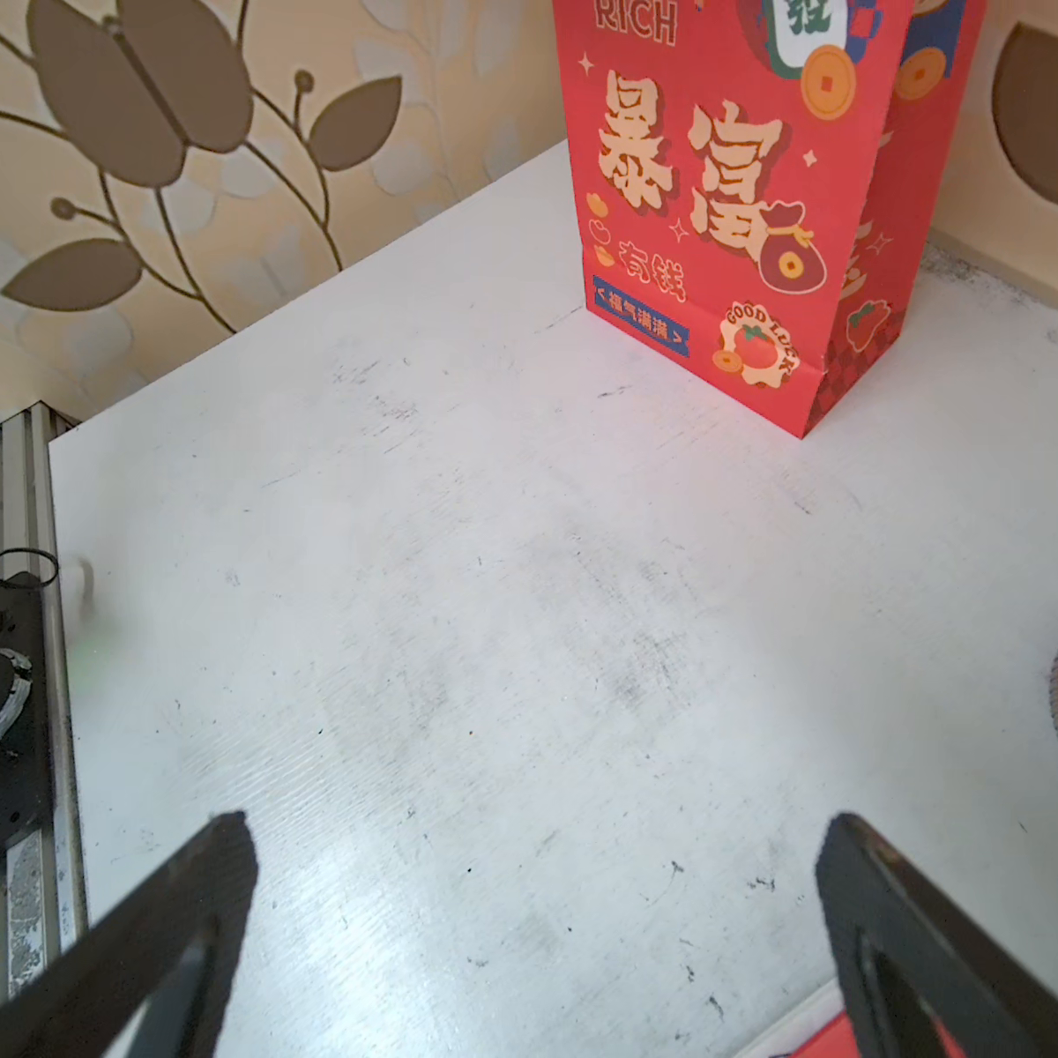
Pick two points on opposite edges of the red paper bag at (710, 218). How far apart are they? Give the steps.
True size ≈ 21.1 cm
Opposite edges: (578, 218), (929, 218)
Apparent size = 929 − 578 = 351 px
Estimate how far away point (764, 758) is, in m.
0.295
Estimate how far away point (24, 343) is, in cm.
56.1
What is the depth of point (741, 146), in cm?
29.6
